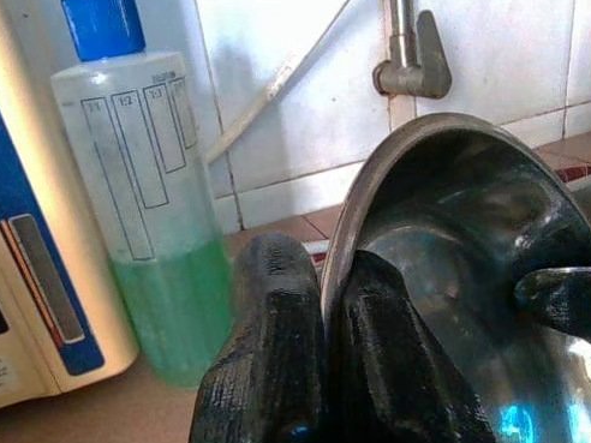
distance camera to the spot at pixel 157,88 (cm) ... 21
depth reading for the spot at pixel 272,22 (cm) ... 41
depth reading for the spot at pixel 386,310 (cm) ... 7
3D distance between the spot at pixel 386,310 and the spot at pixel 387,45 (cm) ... 42
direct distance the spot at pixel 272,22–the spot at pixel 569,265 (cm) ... 32
